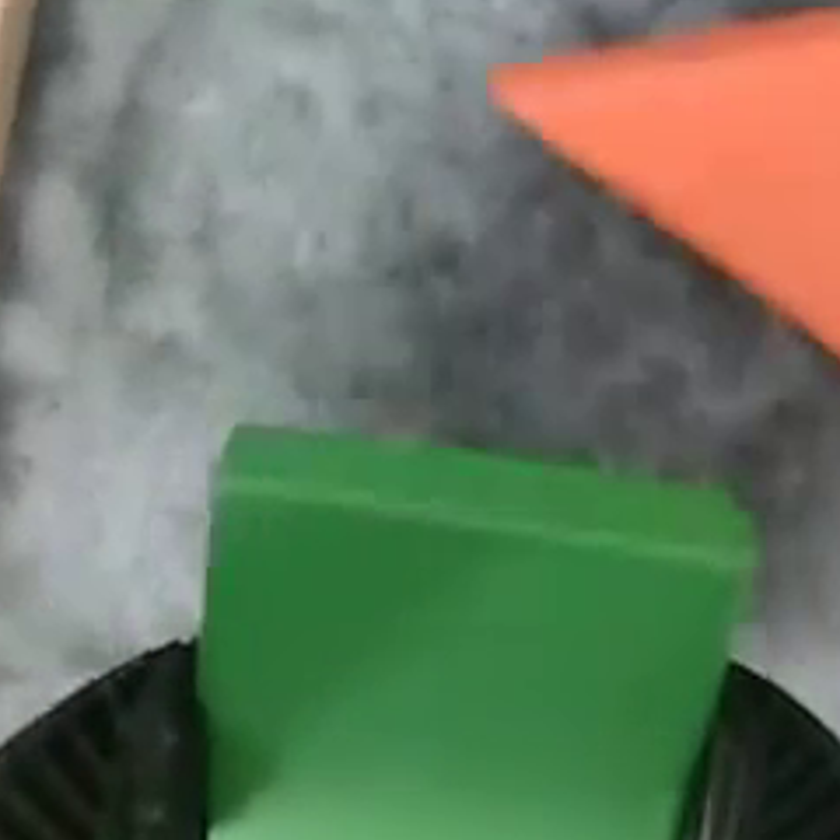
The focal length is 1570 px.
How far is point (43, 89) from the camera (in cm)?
11.8
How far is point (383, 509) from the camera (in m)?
0.110
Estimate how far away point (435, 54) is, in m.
0.116
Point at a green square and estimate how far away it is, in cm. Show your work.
Position in the image: (463, 649)
Endpoints: (201, 648), (703, 719)
Span in the image = √((703 − 201)² + (719 − 648)²) = 507 px
Physical span ≈ 3.7 cm
Depth = focal length × physical span ÷ span in the image = 1570 × 3.7 ÷ 507 = 11.5 cm
